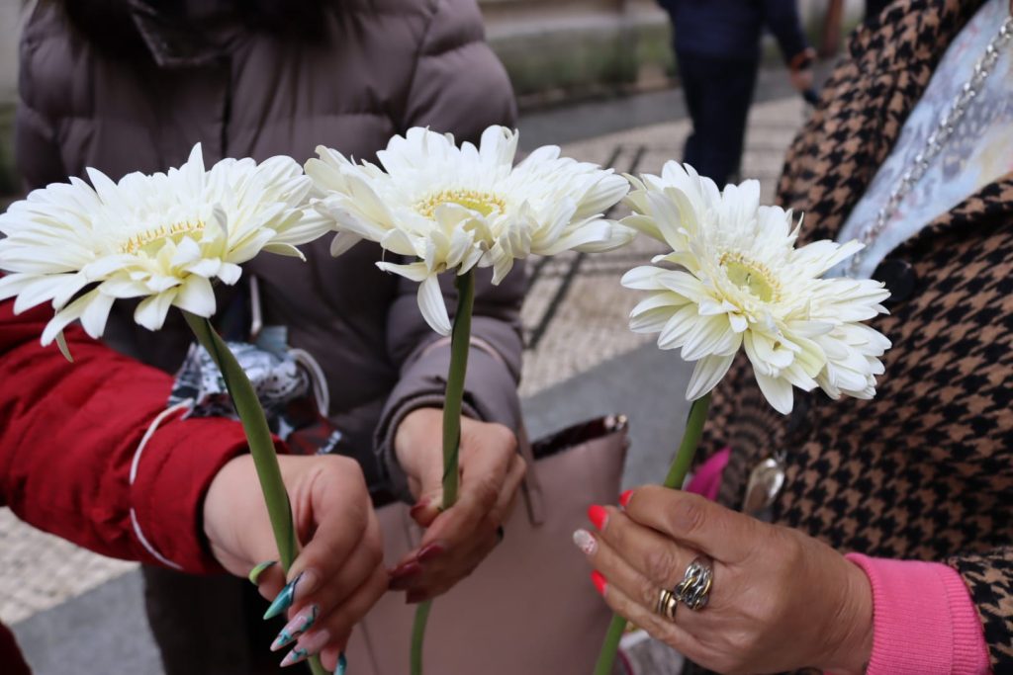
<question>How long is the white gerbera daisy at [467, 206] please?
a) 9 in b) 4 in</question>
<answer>b) 4 in</answer>
